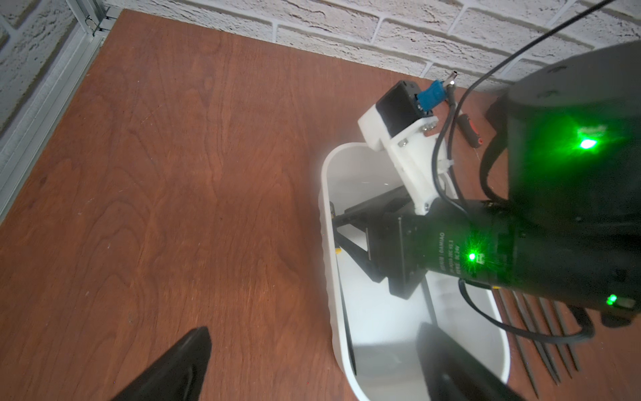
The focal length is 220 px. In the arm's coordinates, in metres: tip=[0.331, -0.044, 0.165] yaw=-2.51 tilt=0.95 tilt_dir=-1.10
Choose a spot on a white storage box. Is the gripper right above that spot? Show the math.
White storage box: pixel (381, 323)
Spot straight below the gripper: (285, 326)
Offset right in the picture ≈ 0.109 m
Offset up in the picture ≈ 0.002 m
Picture right, in the arm's axes = (cos(yaw), sin(yaw)) = (cos(-2.51), sin(-2.51)) = (-0.807, -0.590)
Picture up, in the arm's axes = (-sin(yaw), cos(yaw)) = (0.590, -0.807)
Move = offset right · picture right + offset up · picture up = 0.109 · (-0.807, -0.590) + 0.002 · (0.590, -0.807) = (-0.087, -0.066) m
New position = tip + move = (0.331, -0.044) + (-0.087, -0.066) = (0.244, -0.110) m
Length of the move = √((-0.087)² + (-0.066)²) = 0.109 m
Lined up (within 0.02 m)? 0.109 ≥ 0.02, so no
